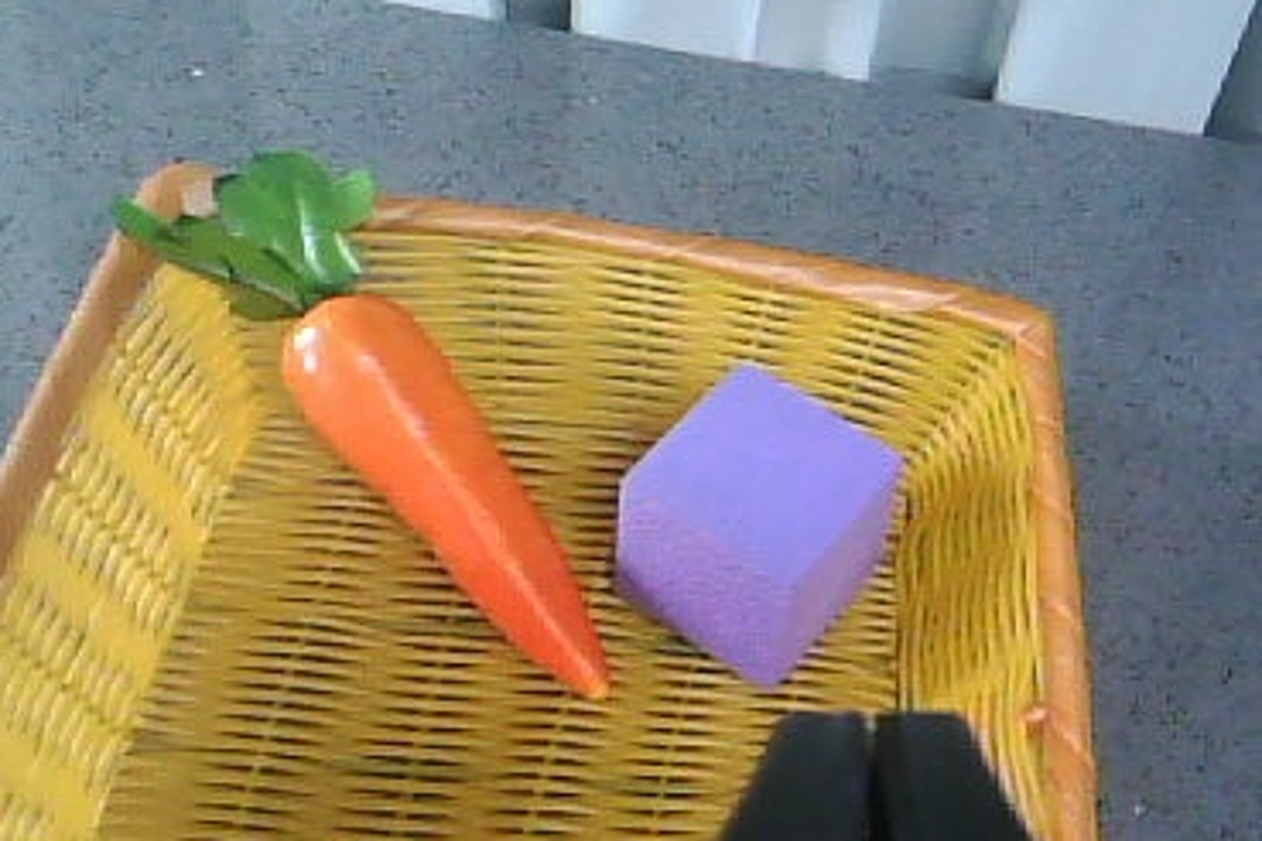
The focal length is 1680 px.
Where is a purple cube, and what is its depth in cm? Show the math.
Pixel: (760, 500)
Endpoints: (680, 629), (827, 407)
Size in the image = √((827 − 680)² + (629 − 407)²) = 266 px
Physical size ≈ 7.9 cm
Depth = focal length × physical size / size in the image = 1680 × 7.9 / 266 = 49.9 cm
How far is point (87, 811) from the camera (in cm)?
43.8
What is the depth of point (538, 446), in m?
0.54
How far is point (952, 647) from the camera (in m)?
0.51
